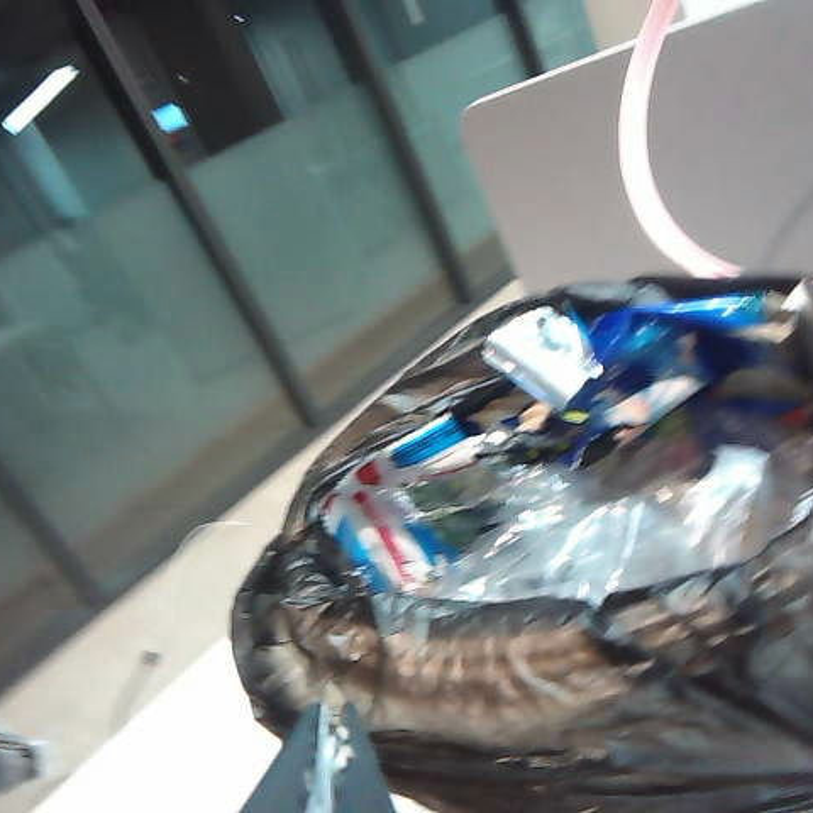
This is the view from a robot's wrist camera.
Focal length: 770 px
<question>In 3D, how far are the fingertips from the black garbage bag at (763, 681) in mm? No need to be exact. Tell me briefly.</question>
<answer>The black garbage bag is 146 millimeters away.</answer>
